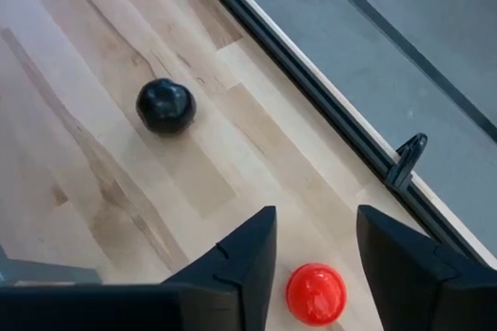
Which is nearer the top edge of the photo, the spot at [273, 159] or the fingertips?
the spot at [273, 159]
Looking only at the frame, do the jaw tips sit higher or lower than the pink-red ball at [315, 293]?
higher
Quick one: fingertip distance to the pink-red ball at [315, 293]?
0.185 metres
